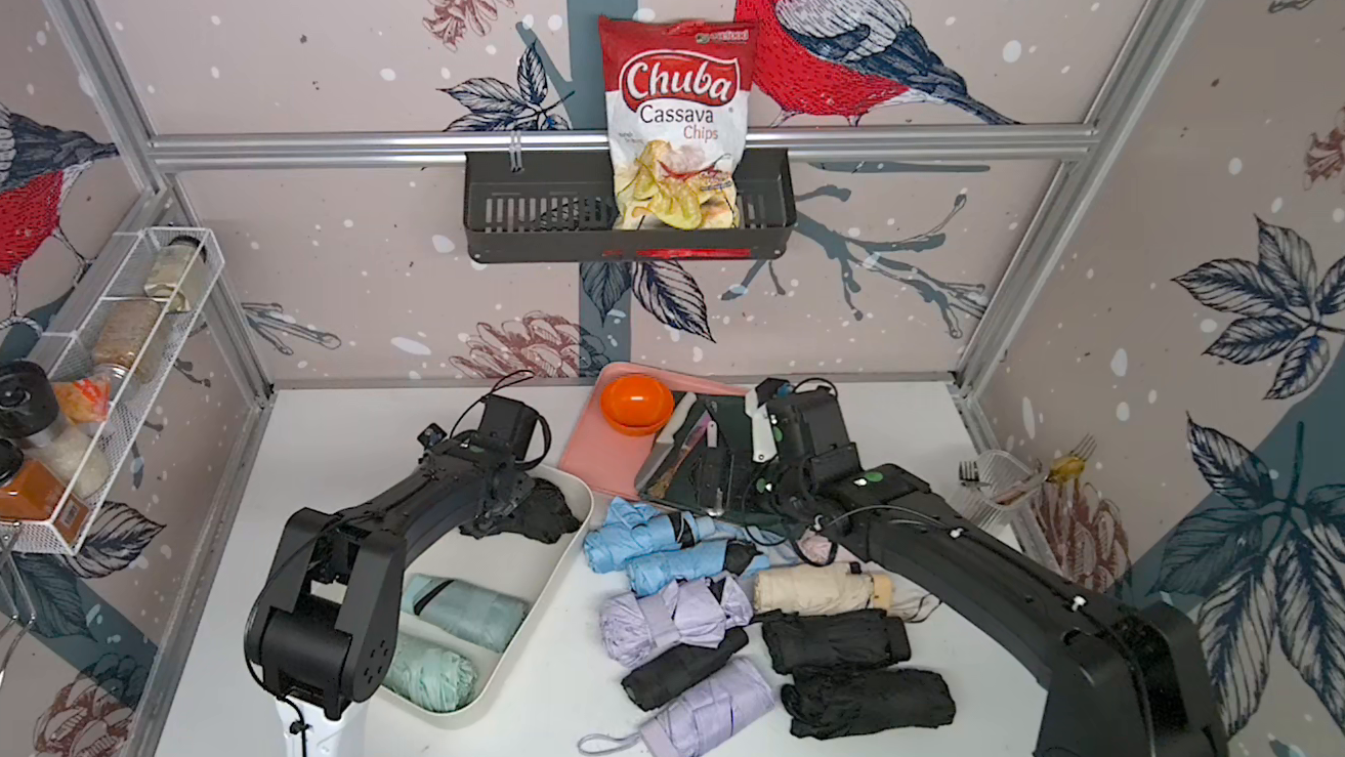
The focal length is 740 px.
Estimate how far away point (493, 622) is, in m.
0.914
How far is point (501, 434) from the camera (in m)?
0.821
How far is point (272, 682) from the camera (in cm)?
55.7
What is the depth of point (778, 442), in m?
0.721
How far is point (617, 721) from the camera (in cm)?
88.1
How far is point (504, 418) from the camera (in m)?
0.830
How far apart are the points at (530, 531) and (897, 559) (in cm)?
51.2
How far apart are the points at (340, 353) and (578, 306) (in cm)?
40.4
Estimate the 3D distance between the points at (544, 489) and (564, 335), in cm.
32.0
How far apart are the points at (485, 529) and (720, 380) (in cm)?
50.8
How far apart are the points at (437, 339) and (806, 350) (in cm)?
60.9
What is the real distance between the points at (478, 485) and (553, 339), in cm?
56.3
